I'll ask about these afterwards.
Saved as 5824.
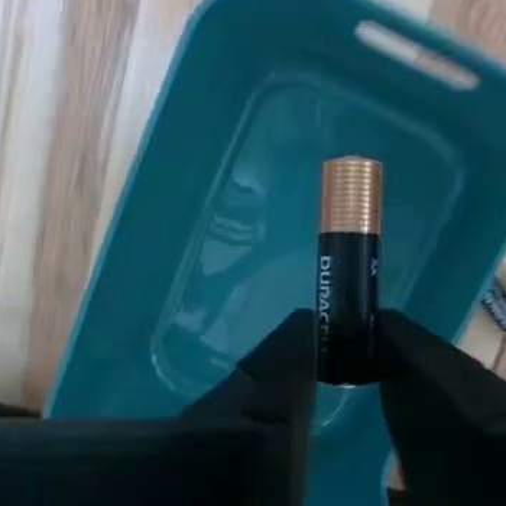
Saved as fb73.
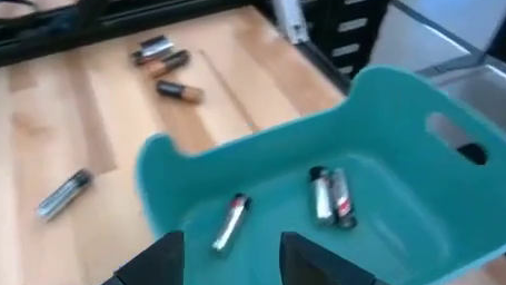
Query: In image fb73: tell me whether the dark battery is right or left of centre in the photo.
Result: left
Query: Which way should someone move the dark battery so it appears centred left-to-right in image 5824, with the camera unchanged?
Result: left
